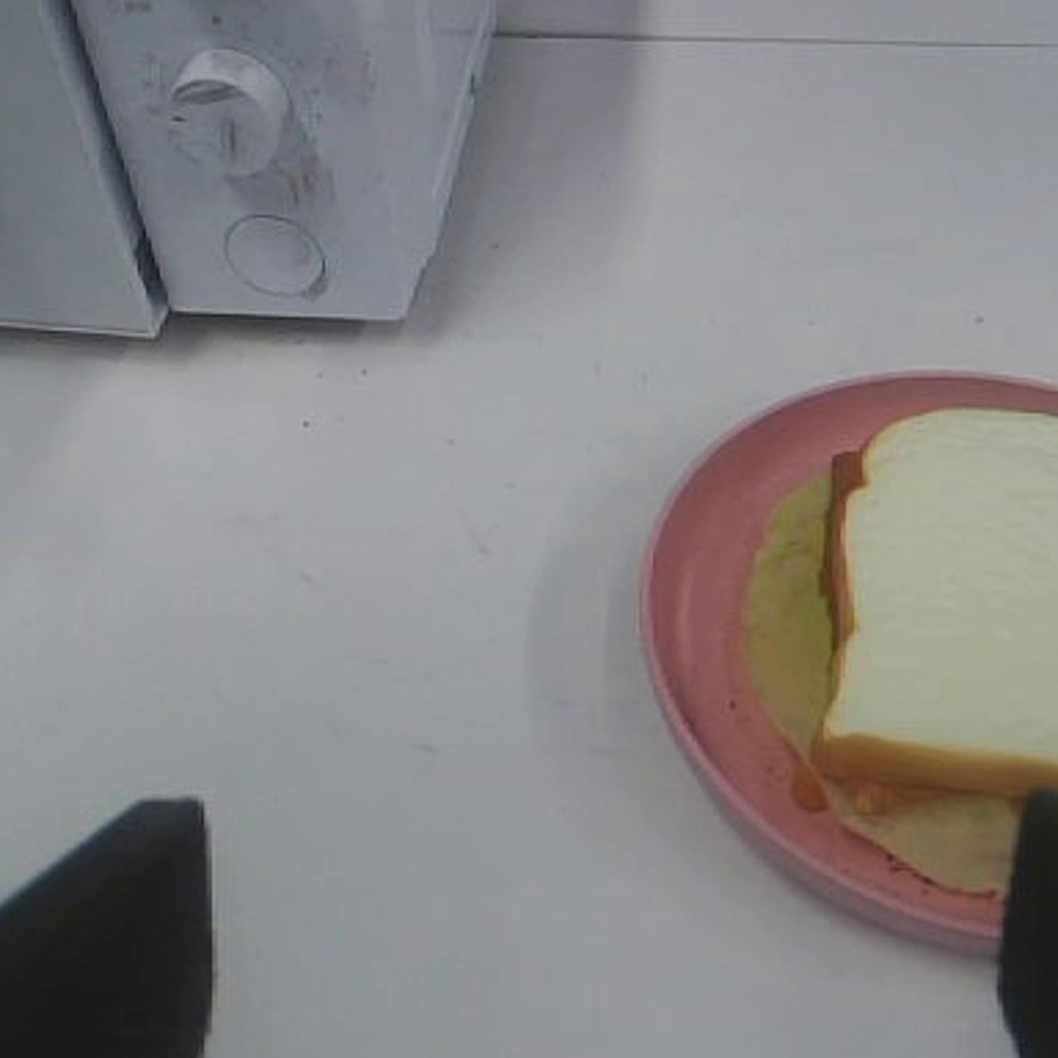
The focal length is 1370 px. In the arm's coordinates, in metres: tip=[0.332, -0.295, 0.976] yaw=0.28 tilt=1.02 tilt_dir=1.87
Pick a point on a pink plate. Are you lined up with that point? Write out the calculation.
Pink plate: at (692, 593)
Where the gripper would land if it went straight down: below the image
Gap right in the image ≈ 0.028 m
Gap up in the image ≈ 0.207 m
Image right, in the arm's axes = (cos(yaw), sin(yaw)) = (cos(0.28), sin(0.28)) = (0.961, 0.276)
Image up, in the arm's axes = (-sin(yaw), cos(yaw)) = (-0.276, 0.961)
Move = gap right · image right + gap up · image up = 0.028 · (0.961, 0.276) + 0.207 · (-0.276, 0.961) = (-0.030, 0.207) m
Target = tip + move = (0.332, -0.295) + (-0.030, 0.207) = (0.302, -0.088) m
Length of the move = √((-0.030)² + 0.207²) = 0.209 m
Lined up (within 0.02 m)? 0.209 ≥ 0.02, so no
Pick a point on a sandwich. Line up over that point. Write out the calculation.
Sandwich: at (1023, 604)
Where the gripper would land if it went straight down: below the image
Gap right in the image ≈ 0.119 m
Gap up in the image ≈ 0.176 m
Image right, in the arm's axes = (cos(yaw), sin(yaw)) = (cos(0.28), sin(0.28)) = (0.961, 0.276)
Image up, in the arm's axes = (-sin(yaw), cos(yaw)) = (-0.276, 0.961)
Move = gap right · image right + gap up · image up = 0.119 · (0.961, 0.276) + 0.176 · (-0.276, 0.961) = (0.066, 0.202) m
Target = tip + move = (0.332, -0.295) + (0.066, 0.202) = (0.398, -0.093) m
Length of the move = √(0.066² + 0.202²) = 0.213 m
Lined up to begin with (within 0.02 m)? 0.213 ≥ 0.02, so no
